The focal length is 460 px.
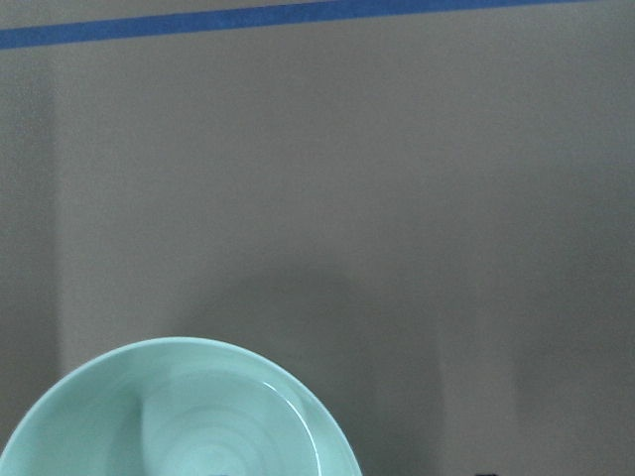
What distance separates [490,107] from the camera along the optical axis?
0.198 metres

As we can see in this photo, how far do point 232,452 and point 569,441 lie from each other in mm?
132

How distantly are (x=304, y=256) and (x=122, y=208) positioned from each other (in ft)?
0.265

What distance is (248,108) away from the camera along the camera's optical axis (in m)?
0.202

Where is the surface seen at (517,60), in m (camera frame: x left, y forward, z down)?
(-0.087, 0.200, -0.078)

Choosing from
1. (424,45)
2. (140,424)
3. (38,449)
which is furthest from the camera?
(424,45)

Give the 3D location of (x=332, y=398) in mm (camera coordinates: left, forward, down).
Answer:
(-6, 185, 63)

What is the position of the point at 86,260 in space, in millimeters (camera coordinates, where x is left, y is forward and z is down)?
(98, 195, 8)

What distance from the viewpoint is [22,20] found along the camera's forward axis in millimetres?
211

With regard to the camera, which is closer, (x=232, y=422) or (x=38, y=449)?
(x=38, y=449)

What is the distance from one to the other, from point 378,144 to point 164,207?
0.313 feet

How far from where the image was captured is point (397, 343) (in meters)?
0.187

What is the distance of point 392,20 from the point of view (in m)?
0.205

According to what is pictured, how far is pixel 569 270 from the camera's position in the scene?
188 mm

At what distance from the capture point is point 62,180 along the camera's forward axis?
200 millimetres

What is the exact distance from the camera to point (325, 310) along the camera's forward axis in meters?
0.190

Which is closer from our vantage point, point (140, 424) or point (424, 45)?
point (140, 424)

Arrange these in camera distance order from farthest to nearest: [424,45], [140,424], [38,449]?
[424,45], [140,424], [38,449]

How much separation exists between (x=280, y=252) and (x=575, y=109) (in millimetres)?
140

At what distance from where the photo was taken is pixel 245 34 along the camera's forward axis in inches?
8.11

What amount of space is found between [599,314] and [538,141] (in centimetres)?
7.6

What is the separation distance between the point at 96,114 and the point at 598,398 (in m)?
0.241
